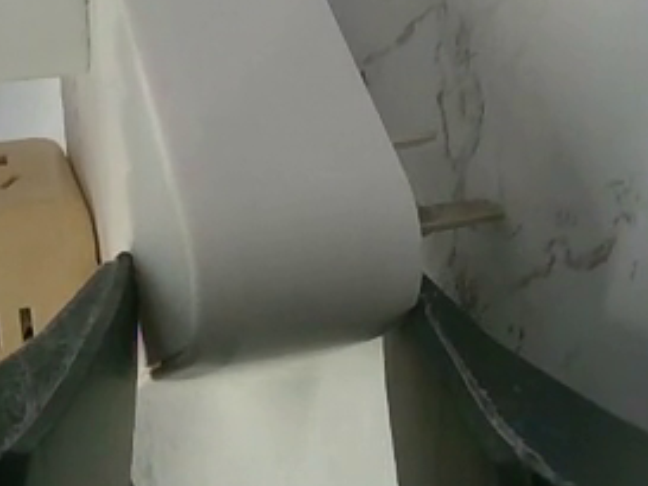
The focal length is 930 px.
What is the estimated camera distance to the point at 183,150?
0.373ft

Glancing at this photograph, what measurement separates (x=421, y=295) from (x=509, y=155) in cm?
2.7

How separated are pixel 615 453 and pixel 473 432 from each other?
12 mm

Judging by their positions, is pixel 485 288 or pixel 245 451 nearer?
pixel 485 288

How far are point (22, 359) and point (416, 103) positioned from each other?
0.08 meters

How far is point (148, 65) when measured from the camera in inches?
4.71

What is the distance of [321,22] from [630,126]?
0.143 feet

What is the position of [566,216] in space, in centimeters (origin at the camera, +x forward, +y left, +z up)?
(12.9, -3.3, 0.4)

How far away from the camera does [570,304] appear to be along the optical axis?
0.427 feet

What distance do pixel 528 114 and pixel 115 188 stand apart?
6.4cm

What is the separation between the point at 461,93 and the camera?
0.478ft

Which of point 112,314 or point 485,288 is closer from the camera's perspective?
point 112,314

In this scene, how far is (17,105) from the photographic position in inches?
15.88

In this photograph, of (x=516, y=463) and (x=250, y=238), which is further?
(x=250, y=238)

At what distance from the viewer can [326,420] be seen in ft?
0.62

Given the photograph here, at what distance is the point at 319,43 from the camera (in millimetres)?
127

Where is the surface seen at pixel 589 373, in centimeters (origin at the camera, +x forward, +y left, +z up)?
(12.8, -3.6, -1.7)

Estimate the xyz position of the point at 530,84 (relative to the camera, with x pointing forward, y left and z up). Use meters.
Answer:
(0.133, -0.029, 0.023)

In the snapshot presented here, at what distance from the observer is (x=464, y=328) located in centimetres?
11.4

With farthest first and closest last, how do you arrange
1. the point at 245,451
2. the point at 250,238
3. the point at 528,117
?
the point at 245,451 > the point at 528,117 > the point at 250,238

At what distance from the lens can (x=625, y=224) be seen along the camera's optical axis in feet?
0.40

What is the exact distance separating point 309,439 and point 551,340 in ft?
0.25

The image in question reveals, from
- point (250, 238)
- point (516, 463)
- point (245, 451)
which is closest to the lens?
point (516, 463)
